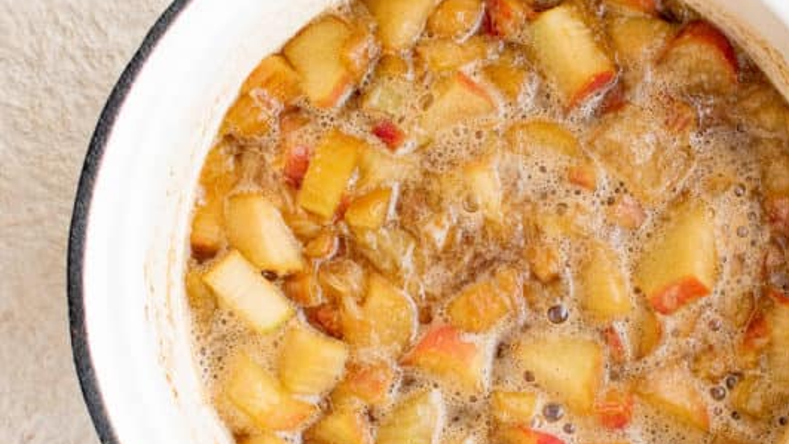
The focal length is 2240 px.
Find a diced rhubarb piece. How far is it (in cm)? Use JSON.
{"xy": [679, 259], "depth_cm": 52.0}
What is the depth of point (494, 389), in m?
0.527
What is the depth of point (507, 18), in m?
0.521
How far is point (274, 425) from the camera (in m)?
0.528
